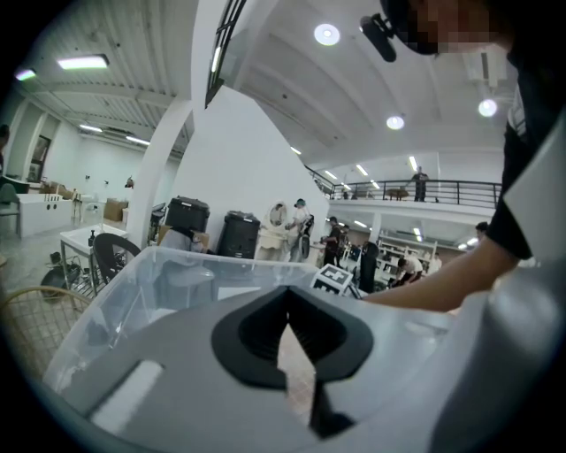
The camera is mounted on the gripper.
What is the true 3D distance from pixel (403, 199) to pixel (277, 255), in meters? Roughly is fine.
Roughly 5.5 metres.
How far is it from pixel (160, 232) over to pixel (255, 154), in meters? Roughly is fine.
Roughly 2.3 metres.
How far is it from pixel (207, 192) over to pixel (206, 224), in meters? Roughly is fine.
Roughly 0.7 metres.
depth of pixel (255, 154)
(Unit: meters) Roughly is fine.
Roughly 2.7 metres.
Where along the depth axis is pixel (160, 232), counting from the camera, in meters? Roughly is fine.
Roughly 1.2 metres.
